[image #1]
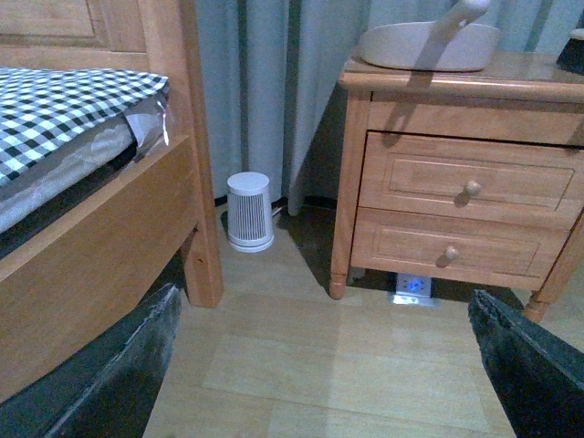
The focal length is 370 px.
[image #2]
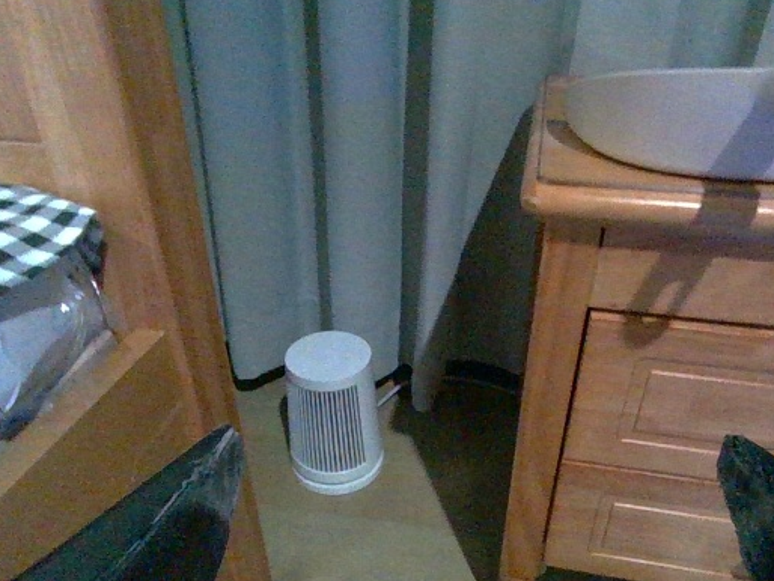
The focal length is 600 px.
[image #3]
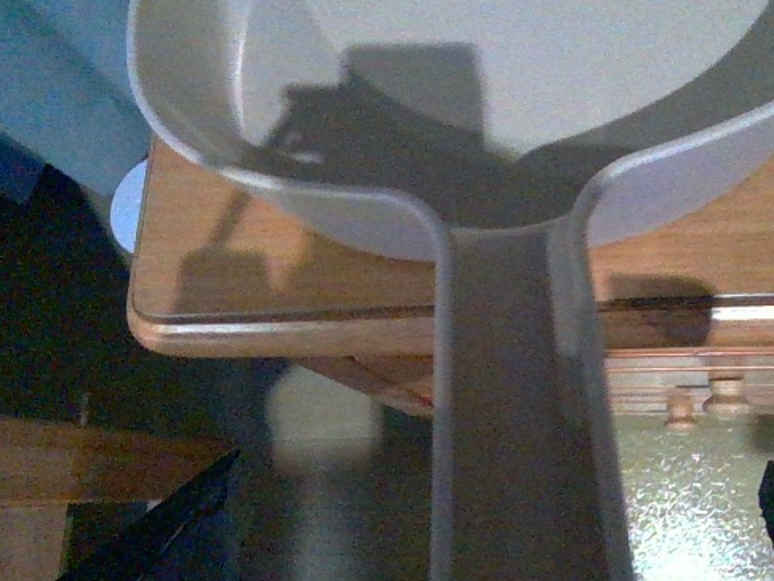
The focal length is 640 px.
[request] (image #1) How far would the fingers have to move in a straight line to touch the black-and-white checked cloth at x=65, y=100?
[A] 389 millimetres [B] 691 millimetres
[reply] A
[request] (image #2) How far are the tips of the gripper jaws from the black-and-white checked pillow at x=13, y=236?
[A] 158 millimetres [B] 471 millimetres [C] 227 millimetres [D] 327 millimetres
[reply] D
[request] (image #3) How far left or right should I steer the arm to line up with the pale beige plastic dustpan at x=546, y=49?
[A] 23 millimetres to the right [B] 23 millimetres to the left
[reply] A
